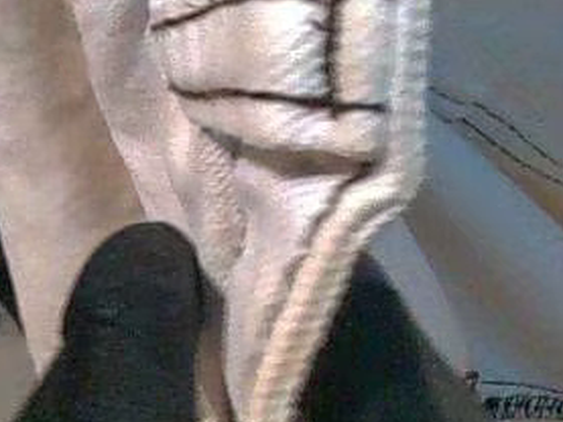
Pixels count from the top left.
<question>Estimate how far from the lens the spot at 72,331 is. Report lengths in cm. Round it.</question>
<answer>7 centimetres</answer>
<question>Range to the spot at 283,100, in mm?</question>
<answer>68 millimetres</answer>
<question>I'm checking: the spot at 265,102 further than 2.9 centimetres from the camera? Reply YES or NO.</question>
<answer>YES</answer>
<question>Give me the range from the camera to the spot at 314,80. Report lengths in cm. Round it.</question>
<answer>7 centimetres</answer>
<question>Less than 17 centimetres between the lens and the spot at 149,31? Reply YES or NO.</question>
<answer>YES</answer>
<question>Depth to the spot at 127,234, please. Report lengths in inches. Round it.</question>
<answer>3 inches</answer>
